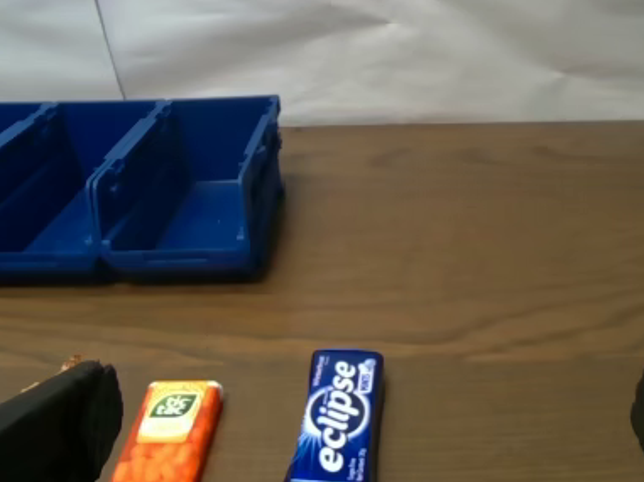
Suppose a robot must pull the orange box @ [161, 460], not push it, so it ends up further off-centre in the image. Which side of the orange box @ [161, 460] should the gripper hold, right or left?
(A) left
(B) right
Answer:
A
Which vertical edge of the frame is the closest one to the orange box @ [161, 460], left or right?
(A) right
(B) left
Answer:
B
